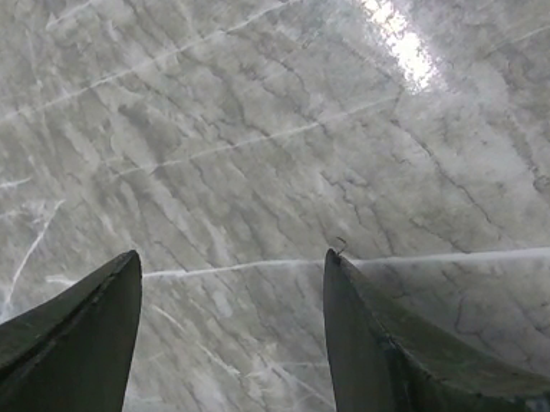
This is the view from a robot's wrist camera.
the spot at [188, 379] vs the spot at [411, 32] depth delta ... 84 mm.
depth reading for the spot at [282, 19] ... 157 mm.
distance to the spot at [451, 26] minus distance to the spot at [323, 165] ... -30 mm.
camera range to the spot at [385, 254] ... 156 mm.
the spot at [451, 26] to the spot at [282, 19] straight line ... 48 mm.
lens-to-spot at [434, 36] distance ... 134 mm.
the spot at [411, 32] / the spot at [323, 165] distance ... 43 mm.
